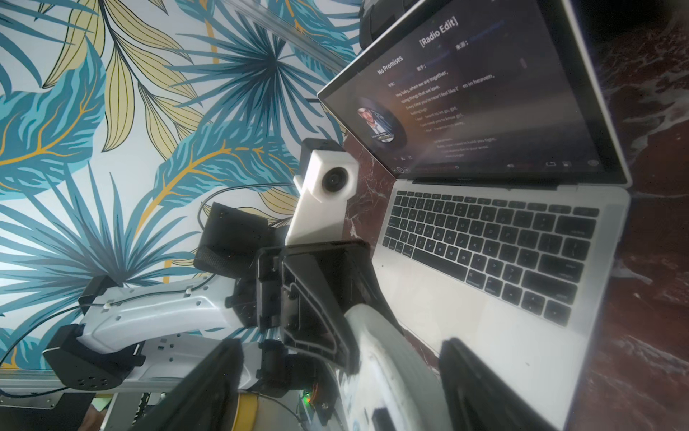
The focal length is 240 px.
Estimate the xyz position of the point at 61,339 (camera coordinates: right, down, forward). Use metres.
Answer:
(-0.311, 0.133, 0.271)

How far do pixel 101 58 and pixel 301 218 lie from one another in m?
0.72

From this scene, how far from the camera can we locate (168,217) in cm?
65.6

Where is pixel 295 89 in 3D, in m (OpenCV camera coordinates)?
(-0.136, -0.360, 0.762)

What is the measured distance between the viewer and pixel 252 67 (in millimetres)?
703

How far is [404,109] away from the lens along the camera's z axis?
28.3 centimetres

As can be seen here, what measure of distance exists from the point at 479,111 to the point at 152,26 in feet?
2.54

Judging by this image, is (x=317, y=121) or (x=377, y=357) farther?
(x=317, y=121)

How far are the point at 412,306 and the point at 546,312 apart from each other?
6.53 inches

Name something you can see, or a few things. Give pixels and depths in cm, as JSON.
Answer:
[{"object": "white wireless mouse", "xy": [388, 366], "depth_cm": 10.3}, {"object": "silver laptop", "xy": [484, 335], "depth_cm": 26.3}]

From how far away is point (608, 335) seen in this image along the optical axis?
192 mm

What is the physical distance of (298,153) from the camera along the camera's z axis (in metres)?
0.79

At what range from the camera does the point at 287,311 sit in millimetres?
177

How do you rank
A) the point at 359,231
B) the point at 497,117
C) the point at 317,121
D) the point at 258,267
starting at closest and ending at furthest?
the point at 258,267
the point at 497,117
the point at 359,231
the point at 317,121

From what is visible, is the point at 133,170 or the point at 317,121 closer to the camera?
the point at 133,170

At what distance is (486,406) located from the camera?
0.223ft

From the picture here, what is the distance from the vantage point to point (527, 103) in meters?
0.19

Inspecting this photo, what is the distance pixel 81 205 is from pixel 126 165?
0.13 metres
